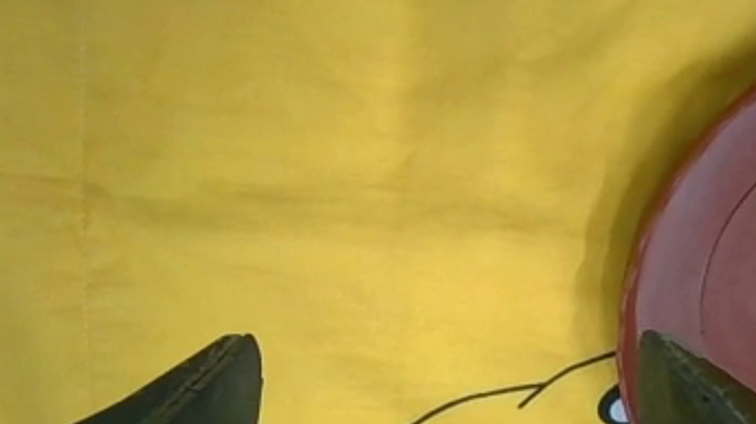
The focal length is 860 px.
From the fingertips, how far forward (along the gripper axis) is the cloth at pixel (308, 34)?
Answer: 9.3 cm
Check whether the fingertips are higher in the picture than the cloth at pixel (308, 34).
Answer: No
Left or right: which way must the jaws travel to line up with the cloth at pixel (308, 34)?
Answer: Left
